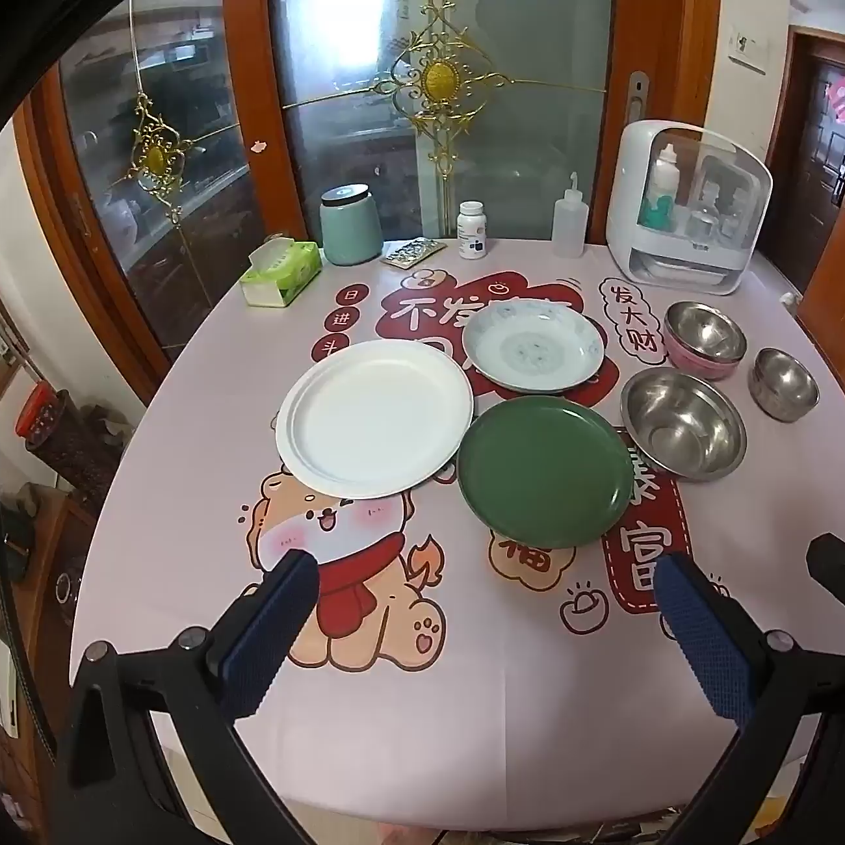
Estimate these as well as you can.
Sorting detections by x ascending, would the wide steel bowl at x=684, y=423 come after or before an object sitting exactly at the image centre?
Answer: After
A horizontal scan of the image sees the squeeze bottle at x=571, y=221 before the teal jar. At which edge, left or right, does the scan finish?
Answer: Left
